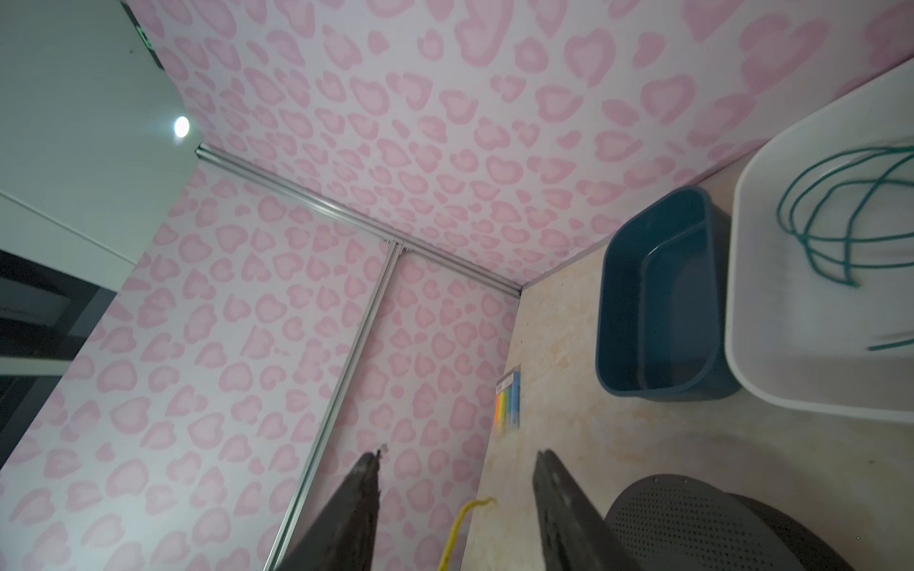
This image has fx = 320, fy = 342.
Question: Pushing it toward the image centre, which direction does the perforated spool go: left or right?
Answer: Left

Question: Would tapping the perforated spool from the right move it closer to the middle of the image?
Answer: Yes

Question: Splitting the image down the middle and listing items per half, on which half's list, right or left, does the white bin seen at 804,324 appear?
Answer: Right

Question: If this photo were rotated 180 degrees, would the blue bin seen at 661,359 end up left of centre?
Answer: Yes

